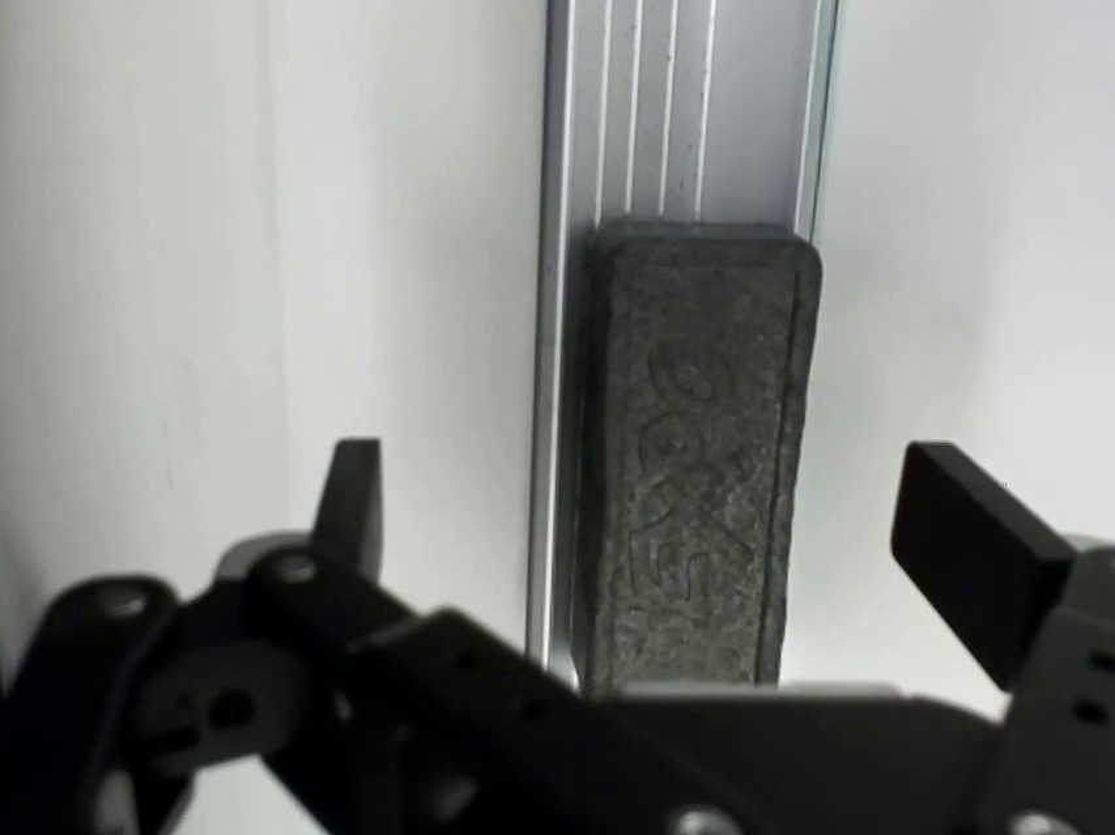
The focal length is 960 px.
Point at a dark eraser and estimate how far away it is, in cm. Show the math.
Location: (702, 288)
Endpoints: (583, 455), (796, 465)
Size in the image = √((796 − 583)² + (465 − 455)²) = 213 px
Physical size ≈ 5.0 cm
Depth = focal length × physical size ÷ size in the image = 960 × 5.0 ÷ 213 = 22.5 cm
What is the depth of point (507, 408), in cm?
34.3
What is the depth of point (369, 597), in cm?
10.8
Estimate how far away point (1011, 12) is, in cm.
21.1
